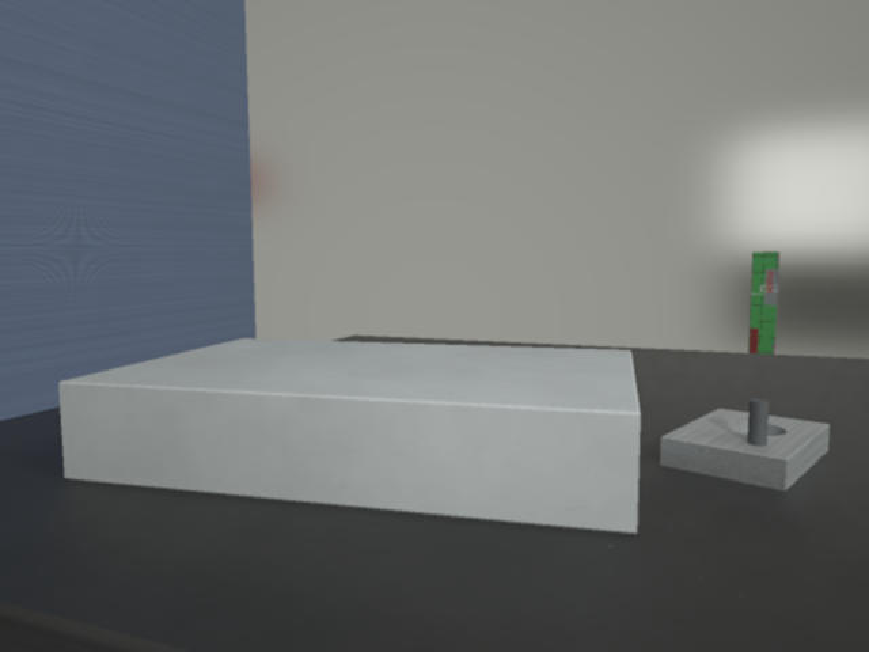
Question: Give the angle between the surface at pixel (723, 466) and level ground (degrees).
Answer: 90 degrees

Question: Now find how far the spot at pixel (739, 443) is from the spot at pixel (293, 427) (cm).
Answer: 18 cm

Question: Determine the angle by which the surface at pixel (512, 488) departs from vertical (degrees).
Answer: 0 degrees

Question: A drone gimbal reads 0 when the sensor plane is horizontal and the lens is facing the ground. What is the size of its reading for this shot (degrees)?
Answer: 84 degrees

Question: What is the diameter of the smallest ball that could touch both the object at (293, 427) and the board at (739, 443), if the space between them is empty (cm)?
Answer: 1 cm

